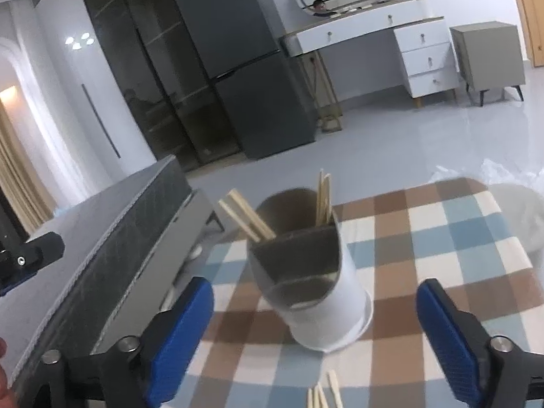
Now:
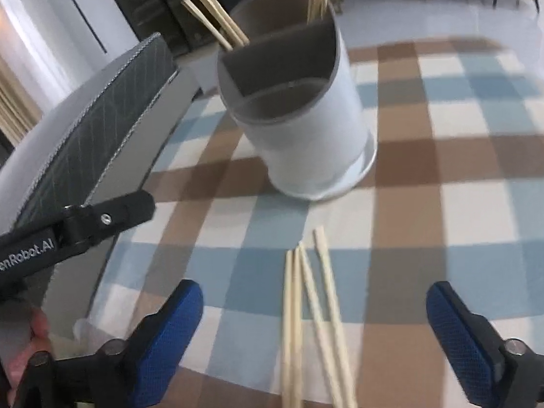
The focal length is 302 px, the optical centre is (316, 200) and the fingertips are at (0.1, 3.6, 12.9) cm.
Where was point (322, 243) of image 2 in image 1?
[334, 383]
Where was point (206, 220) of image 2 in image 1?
[240, 360]
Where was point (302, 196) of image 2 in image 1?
[317, 349]
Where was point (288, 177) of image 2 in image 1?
[306, 337]
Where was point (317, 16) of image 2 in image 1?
[323, 222]
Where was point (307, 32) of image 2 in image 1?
[316, 235]
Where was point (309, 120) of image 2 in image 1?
[322, 308]
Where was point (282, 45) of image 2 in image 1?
[298, 244]
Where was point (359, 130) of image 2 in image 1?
[359, 300]
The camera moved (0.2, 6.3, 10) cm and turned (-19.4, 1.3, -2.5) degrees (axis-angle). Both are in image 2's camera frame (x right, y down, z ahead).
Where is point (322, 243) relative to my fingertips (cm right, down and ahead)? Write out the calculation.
Match in image 1: (334, 383)
Lens distortion: too large to triangulate
Depth ≈ 26.3 cm
Right of the camera = (x - centre x) · depth / focal length = (322 - 316) · 26.3 / 302 = 0.5 cm
Down from the camera = (y - centre y) · depth / focal length = (243 - 200) · 26.3 / 302 = 3.7 cm
From the fingertips = (right, down, depth) - fingertips = (0.5, 3.7, 26.3) - (0.1, 3.6, 12.9) = (0.4, 0.1, 13.4) cm
Is that point where the fingertips would close? no
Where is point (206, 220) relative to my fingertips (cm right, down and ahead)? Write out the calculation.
Match in image 1: (240, 360)
Lens distortion: too large to triangulate
Depth ≈ 32.8 cm
Right of the camera ≈ -12.6 cm
Down from the camera ≈ 2.3 cm
From the fingertips = (right, down, depth) - fingertips = (-12.6, 2.3, 32.8) - (0.1, 3.6, 12.9) = (-12.7, -1.3, 19.9) cm
Is that point where the fingertips would close? no
